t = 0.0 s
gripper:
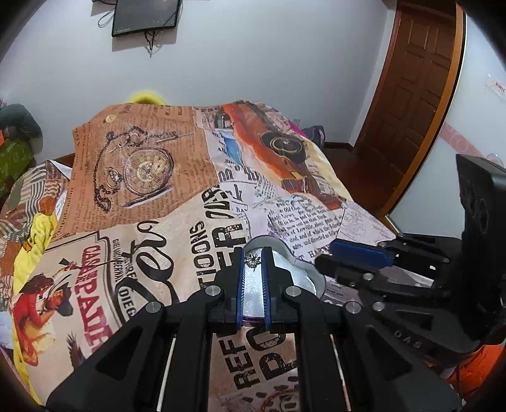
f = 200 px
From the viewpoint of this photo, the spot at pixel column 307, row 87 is 133.7cm away.
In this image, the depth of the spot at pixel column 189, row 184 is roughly 38.5cm.
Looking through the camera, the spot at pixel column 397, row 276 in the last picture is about 21.3cm away.
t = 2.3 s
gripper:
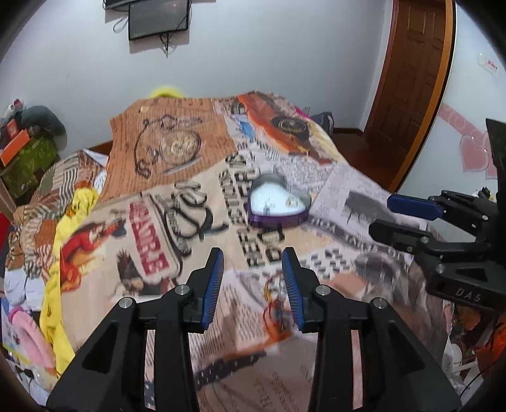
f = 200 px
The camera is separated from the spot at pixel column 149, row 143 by 48.9cm.
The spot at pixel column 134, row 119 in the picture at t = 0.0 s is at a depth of 41.6cm.
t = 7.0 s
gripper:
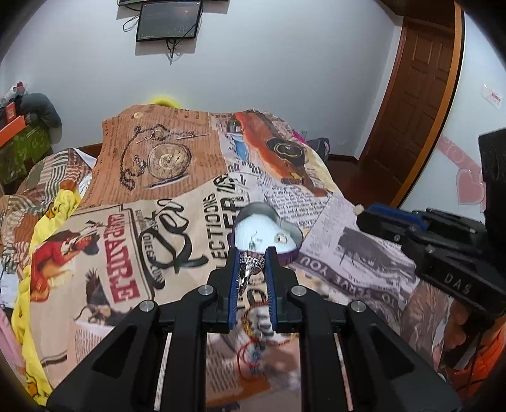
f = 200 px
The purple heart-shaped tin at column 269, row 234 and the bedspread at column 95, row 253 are 25.6cm apart.
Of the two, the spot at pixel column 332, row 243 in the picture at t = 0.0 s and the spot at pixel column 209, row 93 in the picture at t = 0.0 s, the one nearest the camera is the spot at pixel column 332, row 243 in the picture at t = 0.0 s.
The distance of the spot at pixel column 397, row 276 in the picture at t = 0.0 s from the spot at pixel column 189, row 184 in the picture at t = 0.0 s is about 41.0cm.
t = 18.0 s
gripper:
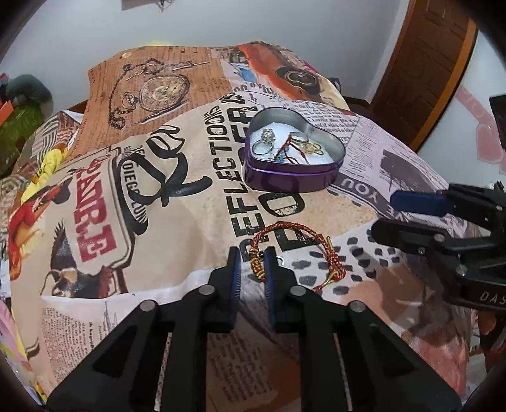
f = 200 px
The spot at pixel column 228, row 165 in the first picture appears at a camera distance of 41.1cm.
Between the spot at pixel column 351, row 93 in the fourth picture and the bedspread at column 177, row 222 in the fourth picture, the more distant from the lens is the spot at pixel column 351, row 93 in the fourth picture.
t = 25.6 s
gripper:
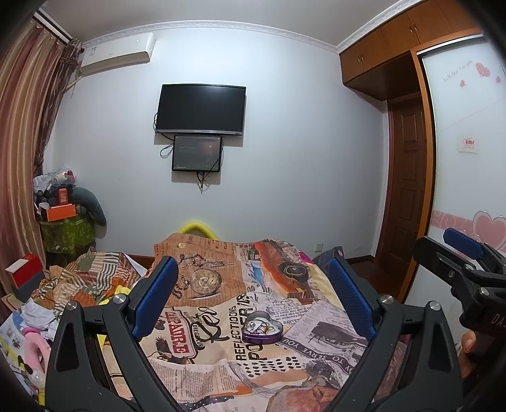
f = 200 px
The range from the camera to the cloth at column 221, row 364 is 28.3cm.
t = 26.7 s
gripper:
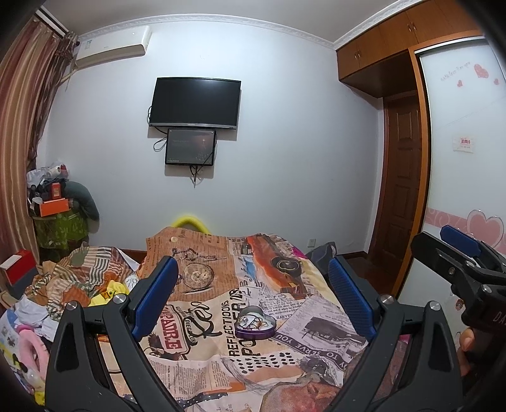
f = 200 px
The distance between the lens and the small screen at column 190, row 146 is 138.9cm.
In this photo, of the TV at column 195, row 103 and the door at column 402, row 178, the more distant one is the door.
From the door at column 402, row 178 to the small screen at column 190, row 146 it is 204.4cm.
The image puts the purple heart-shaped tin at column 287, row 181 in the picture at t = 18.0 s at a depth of 15.9cm.
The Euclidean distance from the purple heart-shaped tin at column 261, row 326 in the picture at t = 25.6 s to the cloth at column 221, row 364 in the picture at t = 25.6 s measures 15.2cm.
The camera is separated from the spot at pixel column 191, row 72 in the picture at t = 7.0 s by 103.0cm.
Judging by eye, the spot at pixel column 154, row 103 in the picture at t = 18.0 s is 35.7cm from the camera.
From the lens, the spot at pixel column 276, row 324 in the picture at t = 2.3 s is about 17.3cm away.
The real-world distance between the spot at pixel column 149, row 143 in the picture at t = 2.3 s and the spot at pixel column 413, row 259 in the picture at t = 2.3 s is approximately 67.4cm.
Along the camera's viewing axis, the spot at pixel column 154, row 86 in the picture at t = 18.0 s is 36.5cm out.
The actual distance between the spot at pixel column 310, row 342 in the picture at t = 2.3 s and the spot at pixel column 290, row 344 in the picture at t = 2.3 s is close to 2.0cm.
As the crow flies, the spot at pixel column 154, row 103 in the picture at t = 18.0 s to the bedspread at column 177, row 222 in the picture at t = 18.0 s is 36.9cm.
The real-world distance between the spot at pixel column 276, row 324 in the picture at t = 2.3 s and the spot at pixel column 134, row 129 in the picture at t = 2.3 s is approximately 61.9cm.
